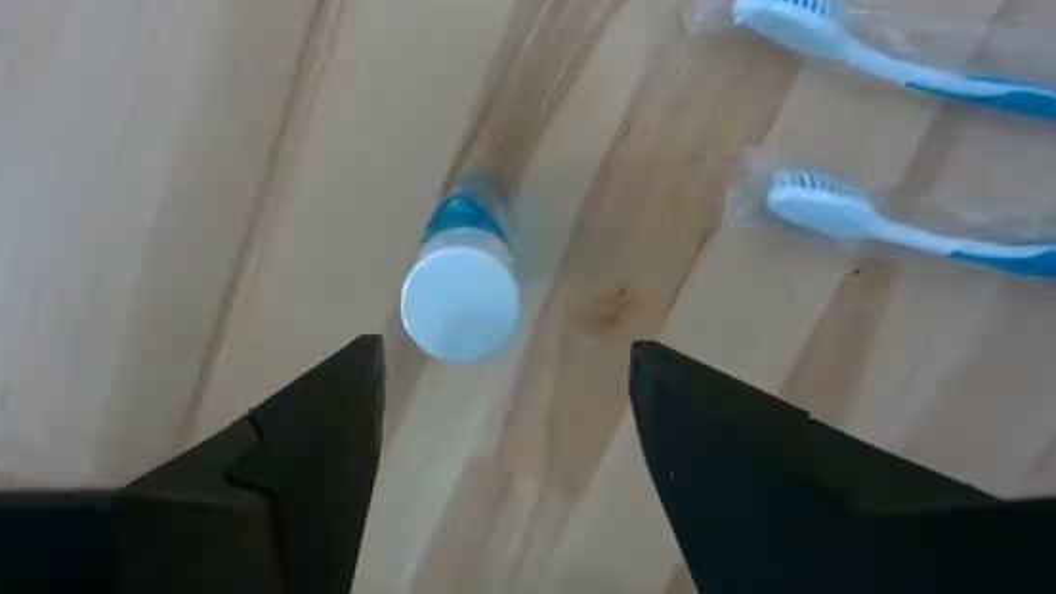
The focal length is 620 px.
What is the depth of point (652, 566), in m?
0.227
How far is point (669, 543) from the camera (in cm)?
22.5
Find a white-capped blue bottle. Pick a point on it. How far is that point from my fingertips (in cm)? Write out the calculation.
Where the fingertips would meet: pixel (509, 364), depth ≈ 11.0 cm
White-capped blue bottle: pixel (461, 295), depth ≈ 11.4 cm
Ahead = object depth - fingertip depth = 11.4 - 11.0 = 0.4 cm
Right of the fingertips ≈ -0.8 cm
Down from the fingertips ≈ -1.2 cm
Total distance = √(ahead² + right² + down²) = √(0.4² + (-0.8)² + (-1.2)²) = 1.5 cm
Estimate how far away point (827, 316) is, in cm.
20.1
